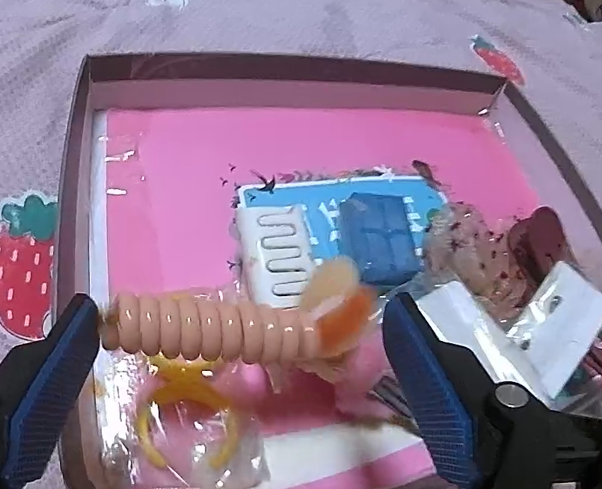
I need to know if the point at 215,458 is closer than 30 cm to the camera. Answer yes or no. Yes.
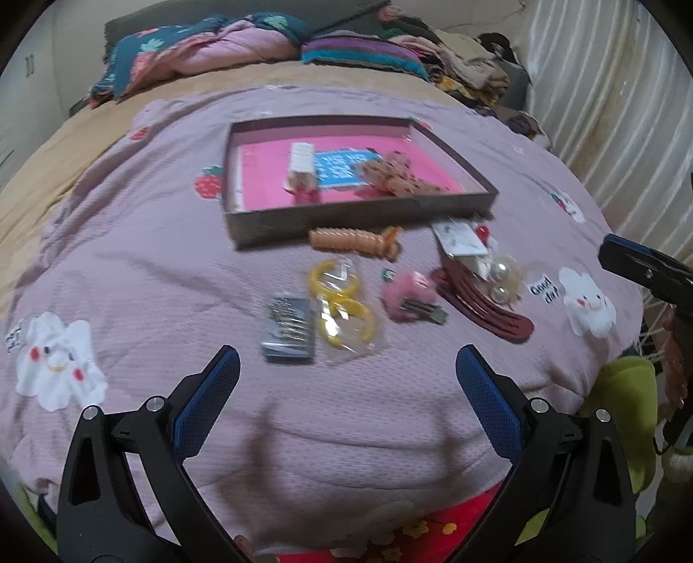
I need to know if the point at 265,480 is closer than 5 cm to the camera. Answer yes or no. No.
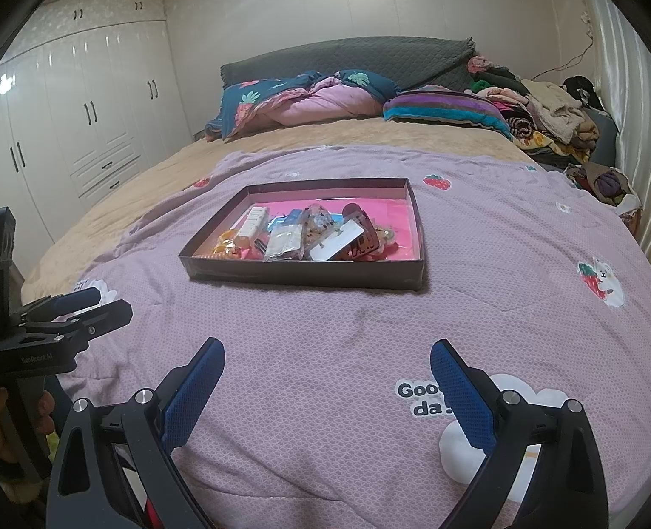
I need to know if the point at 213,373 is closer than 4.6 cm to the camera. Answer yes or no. No.
